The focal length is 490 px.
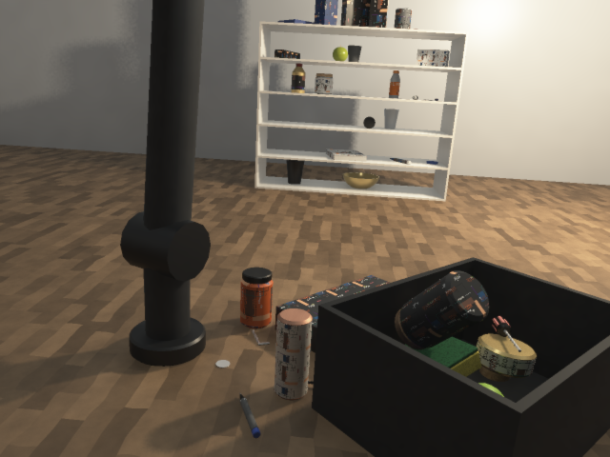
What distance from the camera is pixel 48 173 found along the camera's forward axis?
2.40 m

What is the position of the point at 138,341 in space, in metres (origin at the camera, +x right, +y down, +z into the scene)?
(-0.283, 0.192, 0.843)

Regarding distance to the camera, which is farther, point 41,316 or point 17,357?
point 41,316

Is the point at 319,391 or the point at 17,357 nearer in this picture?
the point at 319,391

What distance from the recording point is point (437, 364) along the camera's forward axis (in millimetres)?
566

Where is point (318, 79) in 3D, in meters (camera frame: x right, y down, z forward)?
(0.065, -0.705, 2.338)

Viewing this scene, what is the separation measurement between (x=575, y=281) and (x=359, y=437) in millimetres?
961

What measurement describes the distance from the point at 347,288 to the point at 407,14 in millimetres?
1665

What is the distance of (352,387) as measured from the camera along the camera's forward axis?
67.2 centimetres

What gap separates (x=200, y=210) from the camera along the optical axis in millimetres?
1868

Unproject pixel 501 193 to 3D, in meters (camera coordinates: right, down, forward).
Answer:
(1.021, -0.180, 2.565)

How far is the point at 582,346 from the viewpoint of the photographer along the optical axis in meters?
0.81

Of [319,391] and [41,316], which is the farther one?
[41,316]

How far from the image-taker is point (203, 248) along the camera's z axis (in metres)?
0.84

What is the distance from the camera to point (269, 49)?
241.7 centimetres

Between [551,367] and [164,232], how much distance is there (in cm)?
69.3

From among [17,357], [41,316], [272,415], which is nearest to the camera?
[272,415]

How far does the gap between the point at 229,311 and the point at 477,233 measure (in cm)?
107.8

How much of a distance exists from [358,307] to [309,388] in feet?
0.54

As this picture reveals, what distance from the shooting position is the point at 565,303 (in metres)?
0.82

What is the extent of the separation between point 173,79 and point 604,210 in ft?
7.27

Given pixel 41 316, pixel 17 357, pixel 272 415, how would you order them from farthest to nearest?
pixel 41 316 → pixel 17 357 → pixel 272 415

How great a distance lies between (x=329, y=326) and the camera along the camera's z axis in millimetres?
692
